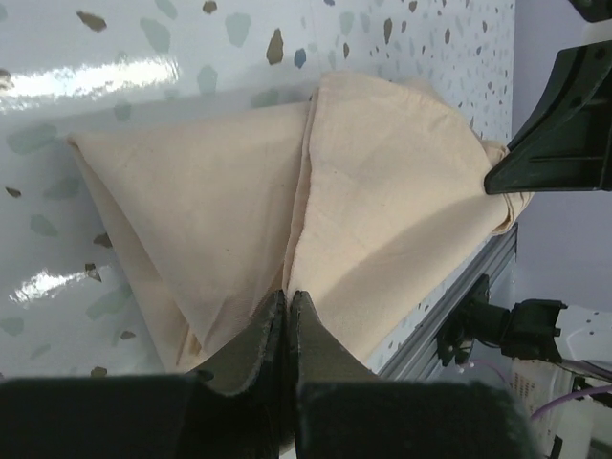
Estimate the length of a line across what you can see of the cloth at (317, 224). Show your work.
True span: about 25.0 cm
Edges: (124, 270), (482, 185)
Span in the image = sqrt((482 - 124)^2 + (270 - 185)^2) = 368 px
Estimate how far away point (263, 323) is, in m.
0.105
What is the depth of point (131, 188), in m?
0.175
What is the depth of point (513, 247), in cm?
82.3
